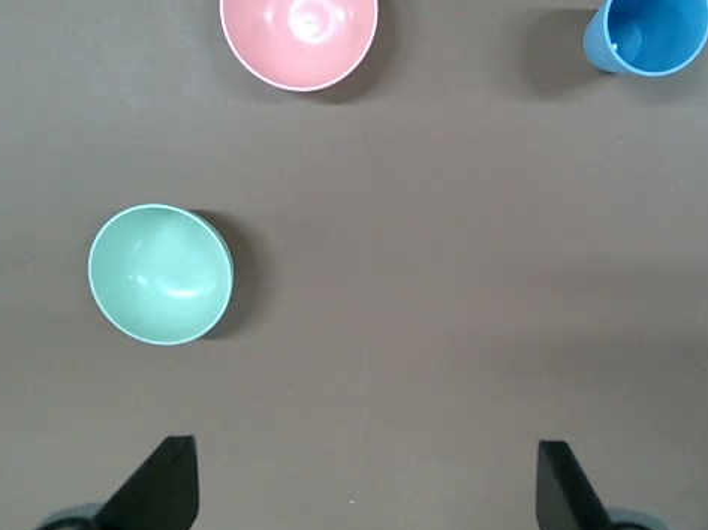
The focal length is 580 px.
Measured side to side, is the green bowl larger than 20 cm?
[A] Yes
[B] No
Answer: B
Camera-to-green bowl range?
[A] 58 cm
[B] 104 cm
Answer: A
